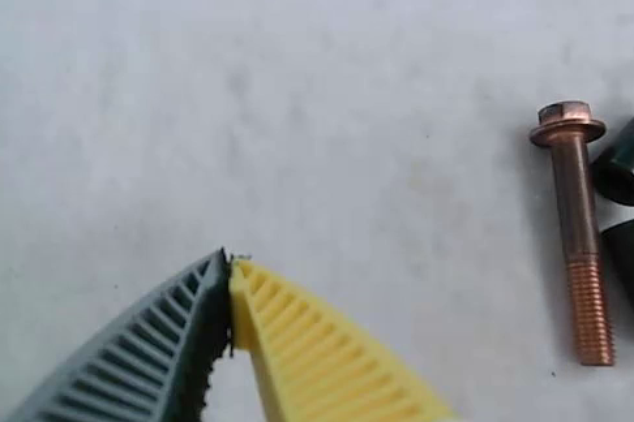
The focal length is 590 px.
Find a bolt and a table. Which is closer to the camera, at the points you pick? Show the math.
Bolt: pixel (577, 236), depth ≈ 16.6 cm
Table: pixel (175, 39), depth ≈ 20.5 cm
Compare the depths: 16.6 < 20.5
Answer: bolt
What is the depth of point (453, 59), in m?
0.196
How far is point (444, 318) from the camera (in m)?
0.165
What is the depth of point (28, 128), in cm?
19.6
